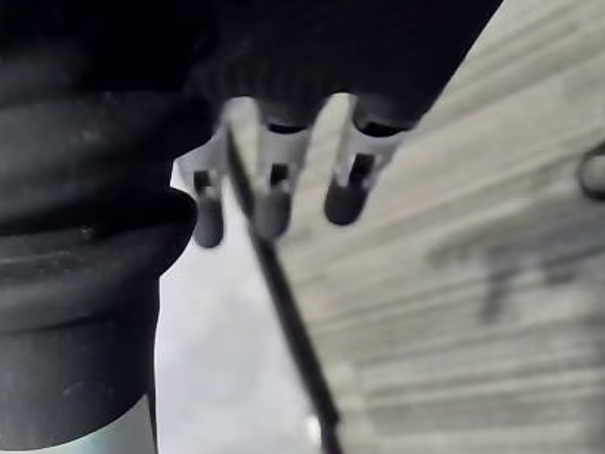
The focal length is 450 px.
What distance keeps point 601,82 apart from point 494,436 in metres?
0.427

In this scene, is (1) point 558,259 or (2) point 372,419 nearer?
(1) point 558,259

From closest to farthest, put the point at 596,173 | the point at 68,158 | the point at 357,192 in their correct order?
the point at 68,158
the point at 357,192
the point at 596,173

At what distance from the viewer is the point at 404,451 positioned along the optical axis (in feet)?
2.167

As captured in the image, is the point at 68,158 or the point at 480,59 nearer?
the point at 68,158

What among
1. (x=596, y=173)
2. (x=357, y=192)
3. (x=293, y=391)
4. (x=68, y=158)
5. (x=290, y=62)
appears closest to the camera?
(x=68, y=158)

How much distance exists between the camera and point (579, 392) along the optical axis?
0.556 m

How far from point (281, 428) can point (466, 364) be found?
258 millimetres

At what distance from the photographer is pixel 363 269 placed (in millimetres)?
655

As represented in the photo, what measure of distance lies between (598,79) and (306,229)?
14.28 inches

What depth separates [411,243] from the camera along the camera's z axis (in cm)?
62.0

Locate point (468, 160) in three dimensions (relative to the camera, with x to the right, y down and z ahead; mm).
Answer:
(191, -75, 581)

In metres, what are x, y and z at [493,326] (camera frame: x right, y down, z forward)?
(0.234, 0.125, 0.589)

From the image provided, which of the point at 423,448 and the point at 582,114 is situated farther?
the point at 423,448

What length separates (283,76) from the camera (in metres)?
0.091

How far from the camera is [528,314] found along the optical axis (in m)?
0.570

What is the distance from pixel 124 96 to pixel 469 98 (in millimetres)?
576

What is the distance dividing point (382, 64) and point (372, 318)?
59.3 cm

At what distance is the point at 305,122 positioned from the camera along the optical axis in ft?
0.450

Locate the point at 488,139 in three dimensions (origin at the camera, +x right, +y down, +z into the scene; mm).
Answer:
(208, -96, 568)

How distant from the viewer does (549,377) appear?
1.862 ft

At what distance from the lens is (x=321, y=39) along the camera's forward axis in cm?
8.2

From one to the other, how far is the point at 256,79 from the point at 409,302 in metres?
0.577
